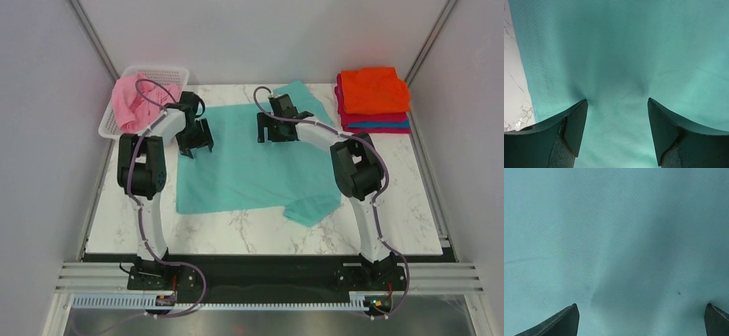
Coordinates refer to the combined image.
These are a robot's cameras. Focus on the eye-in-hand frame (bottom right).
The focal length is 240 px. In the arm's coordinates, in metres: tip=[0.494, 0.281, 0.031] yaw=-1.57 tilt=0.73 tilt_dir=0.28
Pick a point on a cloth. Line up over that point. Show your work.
Cloth: pixel (645, 209)
Going straight down, the gripper lands at: (646, 305)
Offset right in the image ≈ 0.001 m
Offset up in the image ≈ 0.061 m
Image right, in the arm's axes = (cos(yaw), sin(yaw)) = (cos(-1.57), sin(-1.57)) = (0.001, -1.000)
Image up, in the arm's axes = (-sin(yaw), cos(yaw)) = (1.000, 0.001)
Move = offset right · image right + offset up · image up = 0.001 · (0.001, -1.000) + 0.061 · (1.000, 0.001) = (0.061, -0.001) m
Goal = tip + move = (0.494, 0.281) + (0.061, -0.001) = (0.555, 0.280) m
Distance to move = √(0.061² + (-0.001)²) = 0.061 m
Lined up to begin with (within 0.02 m)? 0.061 ≥ 0.02, so no
